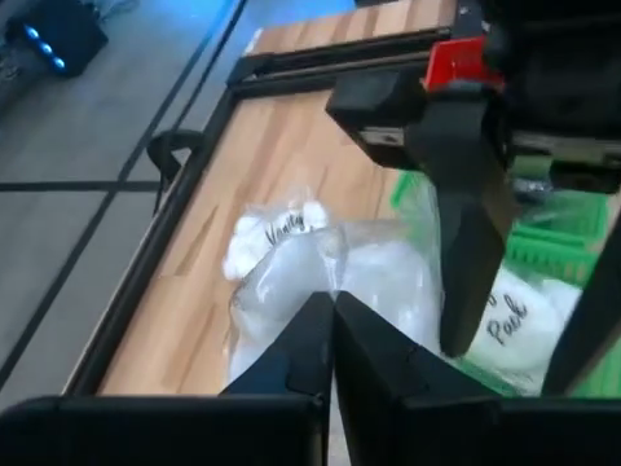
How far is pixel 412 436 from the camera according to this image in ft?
0.179

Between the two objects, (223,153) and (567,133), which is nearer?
(567,133)

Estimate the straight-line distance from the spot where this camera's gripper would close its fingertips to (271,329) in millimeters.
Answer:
19

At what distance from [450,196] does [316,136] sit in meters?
0.399

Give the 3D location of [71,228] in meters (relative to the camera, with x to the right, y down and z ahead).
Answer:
(-1.207, -0.023, 2.067)

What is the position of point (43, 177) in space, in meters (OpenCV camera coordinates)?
(-1.607, -0.330, 2.452)

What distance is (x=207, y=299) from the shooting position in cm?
43.3

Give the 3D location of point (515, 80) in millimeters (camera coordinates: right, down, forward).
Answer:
(66, -49, 137)

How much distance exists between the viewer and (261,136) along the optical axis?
0.561m

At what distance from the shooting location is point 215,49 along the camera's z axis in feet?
8.498

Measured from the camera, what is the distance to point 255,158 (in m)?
0.540

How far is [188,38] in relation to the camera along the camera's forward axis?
2.898m

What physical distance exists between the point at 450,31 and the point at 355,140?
43.0 centimetres

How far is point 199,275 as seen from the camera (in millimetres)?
455

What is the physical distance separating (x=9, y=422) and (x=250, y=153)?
1.747ft

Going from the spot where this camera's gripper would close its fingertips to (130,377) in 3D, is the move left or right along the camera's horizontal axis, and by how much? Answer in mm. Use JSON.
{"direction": "left", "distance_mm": 186}

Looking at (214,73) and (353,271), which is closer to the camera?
(353,271)

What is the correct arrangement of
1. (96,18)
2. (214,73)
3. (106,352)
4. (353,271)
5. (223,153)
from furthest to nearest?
(96,18) → (214,73) → (223,153) → (106,352) → (353,271)

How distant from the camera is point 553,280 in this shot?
0.288 meters

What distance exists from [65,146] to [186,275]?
261.5 centimetres

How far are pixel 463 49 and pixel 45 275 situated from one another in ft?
6.835

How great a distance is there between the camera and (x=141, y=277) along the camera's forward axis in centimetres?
46.9

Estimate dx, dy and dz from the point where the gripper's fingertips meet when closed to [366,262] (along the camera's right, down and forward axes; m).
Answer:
(0.010, -0.011, 0.017)

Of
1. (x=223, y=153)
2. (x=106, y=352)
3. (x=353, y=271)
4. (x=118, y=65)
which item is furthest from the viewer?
(x=118, y=65)

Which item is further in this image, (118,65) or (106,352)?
(118,65)

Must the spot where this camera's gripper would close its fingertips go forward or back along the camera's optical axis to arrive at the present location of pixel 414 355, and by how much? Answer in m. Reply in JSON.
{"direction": "back", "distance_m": 0.039}

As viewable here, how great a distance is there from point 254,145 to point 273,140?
28 millimetres
